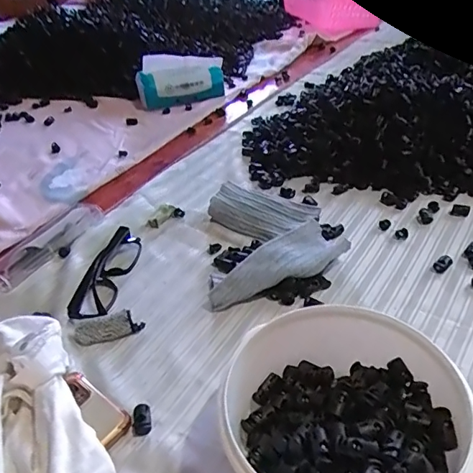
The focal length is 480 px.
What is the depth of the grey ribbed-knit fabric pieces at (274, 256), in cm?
55.3
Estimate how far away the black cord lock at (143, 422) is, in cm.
39.4
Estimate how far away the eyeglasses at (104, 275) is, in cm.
52.8
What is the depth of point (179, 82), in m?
0.91
